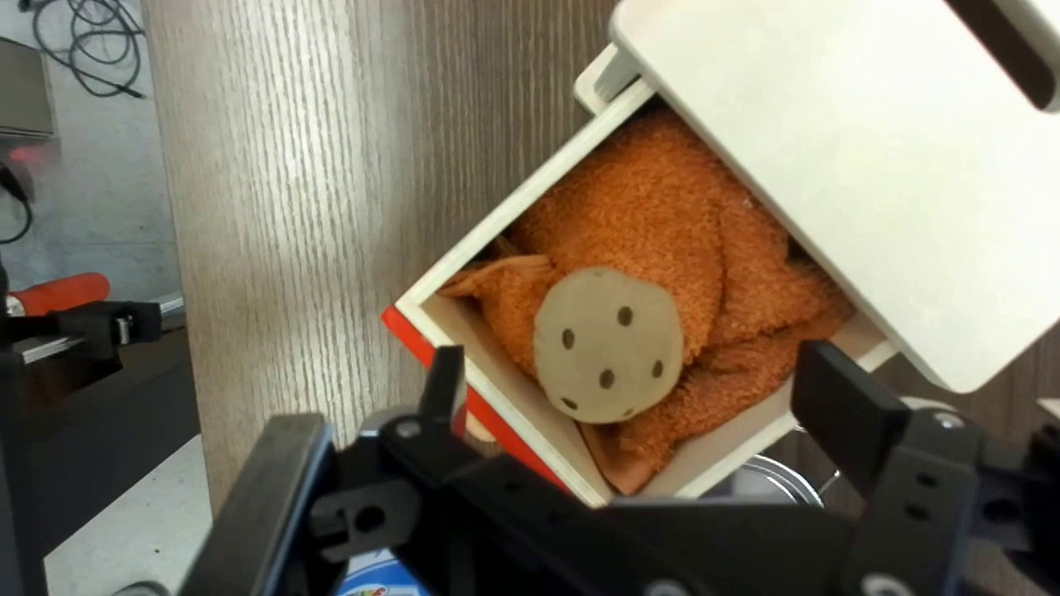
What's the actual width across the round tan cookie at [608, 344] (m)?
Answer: Something like 0.051 meters.
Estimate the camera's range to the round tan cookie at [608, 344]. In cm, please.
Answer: Approximately 20.0 centimeters.
